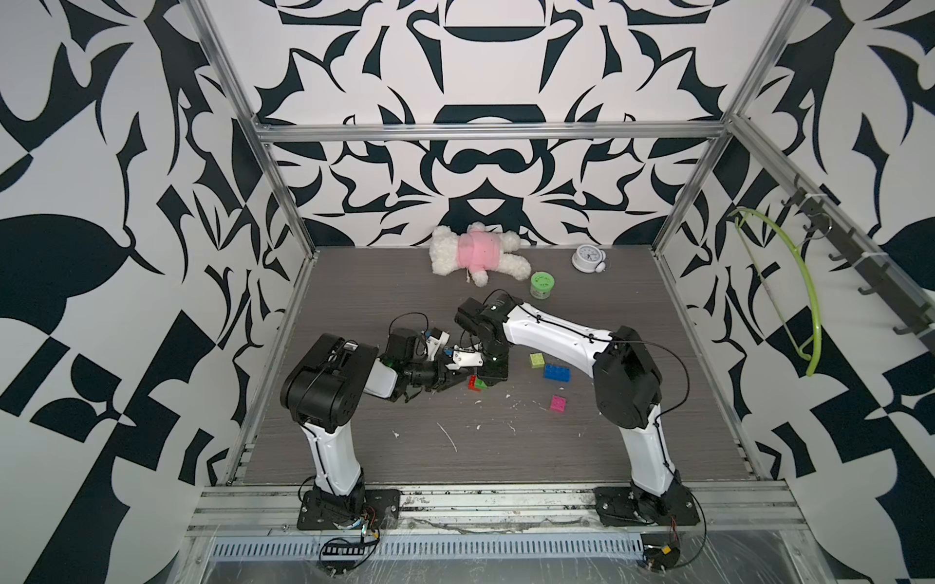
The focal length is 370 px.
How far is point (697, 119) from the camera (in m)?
0.93
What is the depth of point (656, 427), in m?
0.58
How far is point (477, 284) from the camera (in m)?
1.12
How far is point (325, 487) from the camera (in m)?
0.64
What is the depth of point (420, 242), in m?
1.26
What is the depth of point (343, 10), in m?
0.76
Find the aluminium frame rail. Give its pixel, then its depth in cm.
(501, 127), 94.8 cm
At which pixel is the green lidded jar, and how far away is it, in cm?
(541, 282), 108.2 cm
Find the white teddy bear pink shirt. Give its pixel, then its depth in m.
(482, 252), 1.097 m
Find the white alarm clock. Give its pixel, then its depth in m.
(588, 257), 1.161 m
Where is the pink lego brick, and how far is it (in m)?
(558, 404), 0.879 m
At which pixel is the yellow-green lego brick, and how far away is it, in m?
(536, 362), 0.956 m
